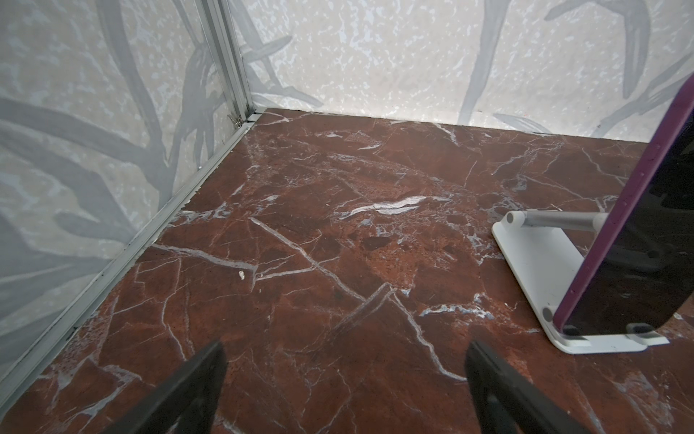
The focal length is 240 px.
The white stand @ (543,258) sits 0.204 metres from the gripper's fingertips.
Relative to the end effector, the purple-edged phone falls on the right.
Only counting the approach direction, the purple-edged phone is forward of the fingertip plane by 0.045 metres.
